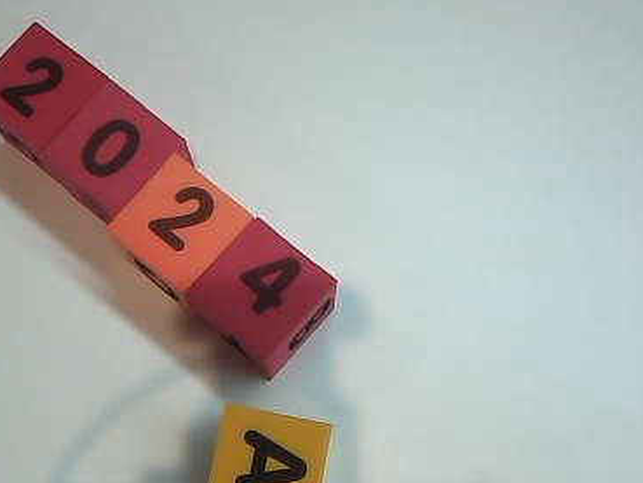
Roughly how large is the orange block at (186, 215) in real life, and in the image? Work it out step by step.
True size ≈ 5.1 cm
Opposite edges: (141, 265), (214, 185)
Apparent size = √((214 − 141)² + (265 − 185)²) = 108 px
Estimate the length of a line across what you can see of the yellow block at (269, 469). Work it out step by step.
True size ≈ 4.8 cm
Opposite edges: (214, 458), (321, 481)
Apparent size = √((321 − 214)² + (481 − 458)²) = 109 px
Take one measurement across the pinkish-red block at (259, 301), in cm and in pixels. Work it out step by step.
True size ≈ 5.3 cm
Opposite edges: (227, 338), (301, 253)
Apparent size = √((301 − 227)² + (338 − 253)²) = 113 px
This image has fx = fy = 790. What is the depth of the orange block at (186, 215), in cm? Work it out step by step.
Distance = focal length × true size / apparent size = 790 × 5.1 / 108 = 37.3 cm
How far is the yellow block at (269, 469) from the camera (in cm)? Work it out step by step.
Distance = focal length × true size / apparent size = 790 × 4.8 / 109 = 34.8 cm
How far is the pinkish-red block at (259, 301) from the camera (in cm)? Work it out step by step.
Distance = focal length × true size / apparent size = 790 × 5.3 / 113 = 37.1 cm
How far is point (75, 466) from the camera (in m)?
0.401
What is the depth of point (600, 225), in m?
0.417
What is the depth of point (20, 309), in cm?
42.0
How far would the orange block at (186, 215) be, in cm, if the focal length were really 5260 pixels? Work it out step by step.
Distance = focal length × true size / apparent size = 5260 × 5.1 / 108 = 248.4 cm
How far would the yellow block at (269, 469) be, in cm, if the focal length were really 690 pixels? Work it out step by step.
Distance = focal length × true size / apparent size = 690 × 4.8 / 109 = 30.4 cm
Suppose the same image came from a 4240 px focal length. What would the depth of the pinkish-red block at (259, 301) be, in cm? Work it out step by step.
Distance = focal length × true size / apparent size = 4240 × 5.3 / 113 = 198.9 cm
